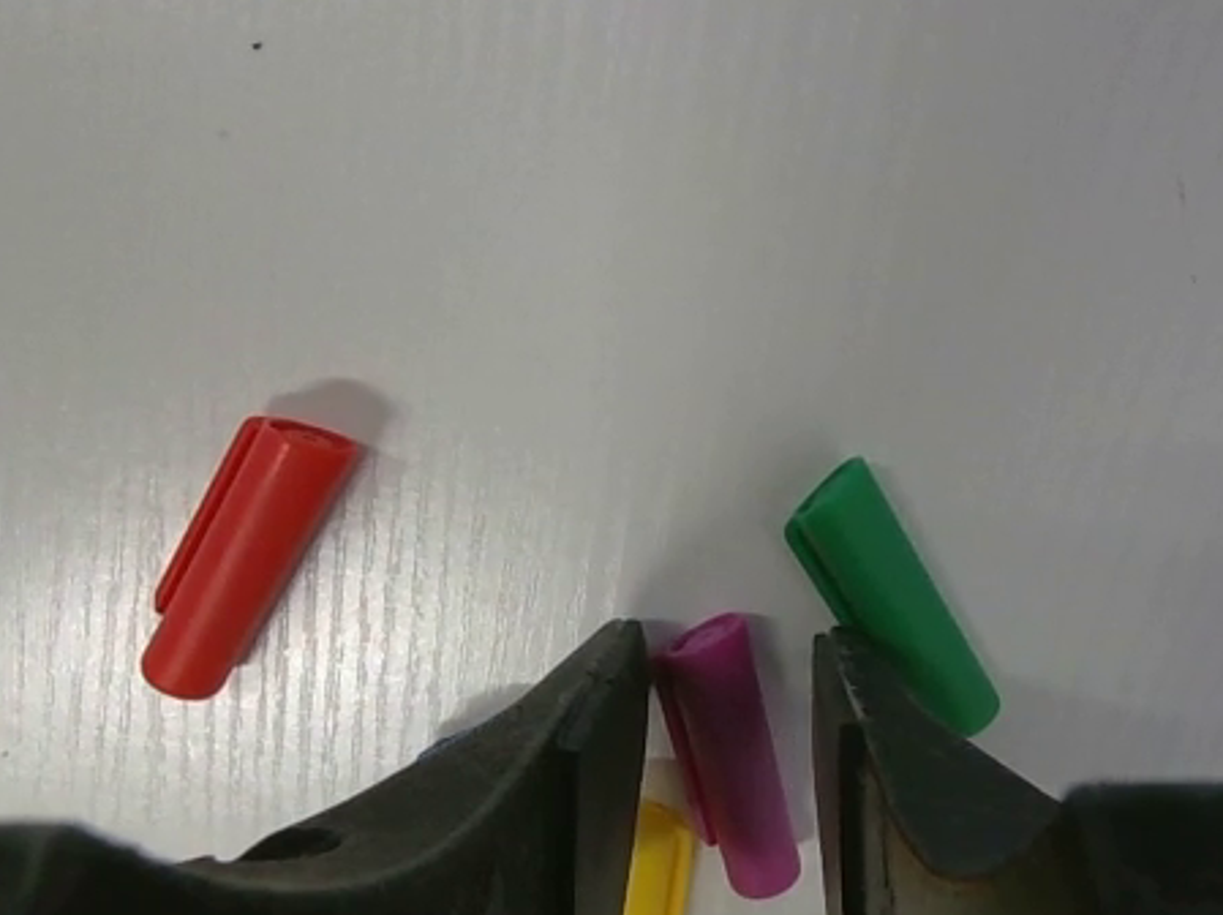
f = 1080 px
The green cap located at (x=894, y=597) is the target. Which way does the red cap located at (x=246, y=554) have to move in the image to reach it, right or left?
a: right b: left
a

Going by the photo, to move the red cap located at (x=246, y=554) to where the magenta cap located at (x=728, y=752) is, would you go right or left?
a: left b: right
b

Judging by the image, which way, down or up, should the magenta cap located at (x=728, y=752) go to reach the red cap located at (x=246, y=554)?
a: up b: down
a

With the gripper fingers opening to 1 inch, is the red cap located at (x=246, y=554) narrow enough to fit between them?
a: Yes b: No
a

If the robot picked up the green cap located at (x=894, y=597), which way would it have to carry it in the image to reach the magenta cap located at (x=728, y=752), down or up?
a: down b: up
a

